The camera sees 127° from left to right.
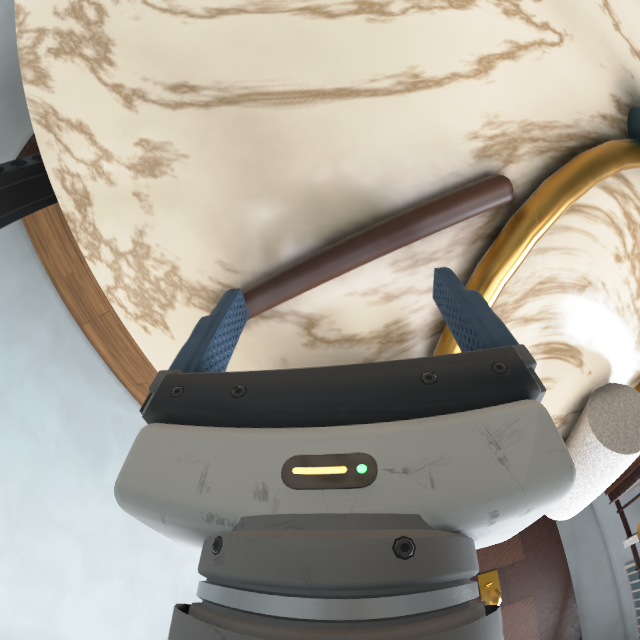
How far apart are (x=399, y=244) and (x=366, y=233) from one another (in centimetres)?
2.2

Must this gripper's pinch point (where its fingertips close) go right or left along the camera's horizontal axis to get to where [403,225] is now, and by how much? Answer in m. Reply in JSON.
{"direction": "right", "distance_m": 0.040}

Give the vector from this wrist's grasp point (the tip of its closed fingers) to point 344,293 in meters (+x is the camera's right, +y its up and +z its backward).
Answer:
(0.008, 0.003, -0.049)

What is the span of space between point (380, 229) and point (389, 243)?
0.01m

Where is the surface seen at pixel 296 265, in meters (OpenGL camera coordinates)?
(-0.016, 0.036, -0.187)

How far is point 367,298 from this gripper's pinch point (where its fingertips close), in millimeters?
56

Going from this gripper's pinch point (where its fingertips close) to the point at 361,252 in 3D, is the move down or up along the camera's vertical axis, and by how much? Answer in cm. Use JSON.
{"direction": "up", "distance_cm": 2.5}

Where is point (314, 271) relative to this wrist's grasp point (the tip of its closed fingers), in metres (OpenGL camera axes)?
(-0.014, 0.015, -0.019)

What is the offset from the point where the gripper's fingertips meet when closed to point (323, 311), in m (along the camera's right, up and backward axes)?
(-0.007, -0.010, -0.058)

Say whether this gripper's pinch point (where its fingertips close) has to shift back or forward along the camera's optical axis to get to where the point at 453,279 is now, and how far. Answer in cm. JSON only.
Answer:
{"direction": "back", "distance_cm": 2.7}

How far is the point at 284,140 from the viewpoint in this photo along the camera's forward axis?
153mm

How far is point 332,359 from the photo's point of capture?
0.25 meters

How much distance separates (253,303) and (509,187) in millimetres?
189

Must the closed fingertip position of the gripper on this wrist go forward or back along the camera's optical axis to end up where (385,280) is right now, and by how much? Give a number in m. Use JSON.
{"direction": "forward", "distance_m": 0.041}

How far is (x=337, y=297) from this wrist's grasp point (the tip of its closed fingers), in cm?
5.1

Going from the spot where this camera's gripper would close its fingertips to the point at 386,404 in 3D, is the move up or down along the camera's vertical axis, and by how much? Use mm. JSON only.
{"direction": "down", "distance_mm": 36}

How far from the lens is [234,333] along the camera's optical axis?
0.15 meters

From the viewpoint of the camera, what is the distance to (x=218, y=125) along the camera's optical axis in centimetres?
14.7

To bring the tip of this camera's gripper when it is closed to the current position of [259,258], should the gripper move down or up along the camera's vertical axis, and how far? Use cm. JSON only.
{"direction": "up", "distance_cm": 2.8}

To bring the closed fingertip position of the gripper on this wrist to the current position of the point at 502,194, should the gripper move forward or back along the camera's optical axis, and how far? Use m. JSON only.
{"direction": "back", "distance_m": 0.020}
